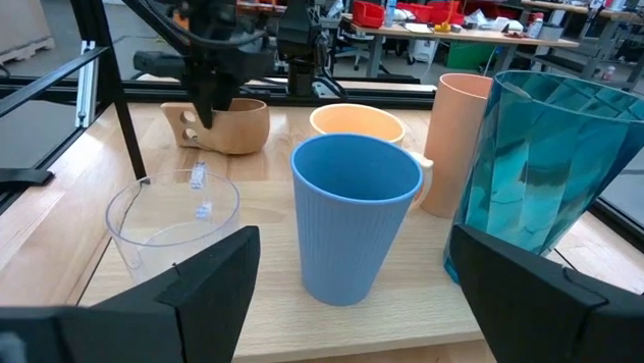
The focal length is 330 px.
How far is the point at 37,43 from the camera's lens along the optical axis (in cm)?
331.9

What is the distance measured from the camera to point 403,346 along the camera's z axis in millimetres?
228

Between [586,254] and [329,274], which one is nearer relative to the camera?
[329,274]

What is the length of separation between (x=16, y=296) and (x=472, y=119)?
1.346 ft

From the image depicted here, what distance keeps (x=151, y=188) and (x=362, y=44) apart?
3645 mm

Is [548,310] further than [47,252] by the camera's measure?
No

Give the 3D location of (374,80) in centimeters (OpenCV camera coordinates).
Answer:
(14.1, -27.3, 88.6)

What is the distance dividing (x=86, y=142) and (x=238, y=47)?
0.972ft

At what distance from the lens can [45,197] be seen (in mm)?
379

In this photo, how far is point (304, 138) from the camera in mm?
564

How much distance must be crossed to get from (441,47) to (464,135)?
4312 mm

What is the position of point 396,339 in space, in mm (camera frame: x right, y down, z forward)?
(51, 108, 225)

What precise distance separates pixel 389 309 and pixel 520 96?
0.165 m

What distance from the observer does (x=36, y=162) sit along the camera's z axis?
43.4cm

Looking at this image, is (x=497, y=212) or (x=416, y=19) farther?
(x=416, y=19)

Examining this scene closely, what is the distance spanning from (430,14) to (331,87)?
213.4cm

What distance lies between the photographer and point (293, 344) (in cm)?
21.5

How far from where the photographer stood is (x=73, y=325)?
38 millimetres

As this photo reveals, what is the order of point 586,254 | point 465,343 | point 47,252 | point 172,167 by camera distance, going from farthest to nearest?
point 172,167, point 586,254, point 47,252, point 465,343

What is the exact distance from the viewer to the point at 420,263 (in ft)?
0.932

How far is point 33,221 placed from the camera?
345mm

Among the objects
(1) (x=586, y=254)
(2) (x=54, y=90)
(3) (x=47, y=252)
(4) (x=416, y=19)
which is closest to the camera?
(3) (x=47, y=252)

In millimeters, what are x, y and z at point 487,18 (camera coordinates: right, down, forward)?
(1321, -1296, 2605)
